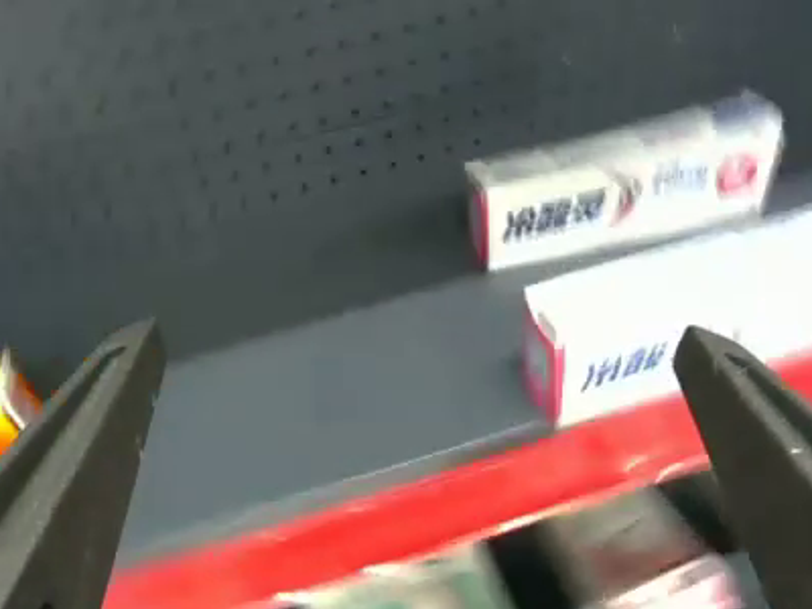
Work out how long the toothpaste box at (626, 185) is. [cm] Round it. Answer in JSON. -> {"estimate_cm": 20}
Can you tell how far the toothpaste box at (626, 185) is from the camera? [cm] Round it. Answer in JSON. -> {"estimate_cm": 41}
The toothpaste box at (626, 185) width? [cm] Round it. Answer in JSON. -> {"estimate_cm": 7}
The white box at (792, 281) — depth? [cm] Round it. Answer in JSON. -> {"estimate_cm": 29}
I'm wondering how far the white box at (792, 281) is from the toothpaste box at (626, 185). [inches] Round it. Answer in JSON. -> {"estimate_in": 6}
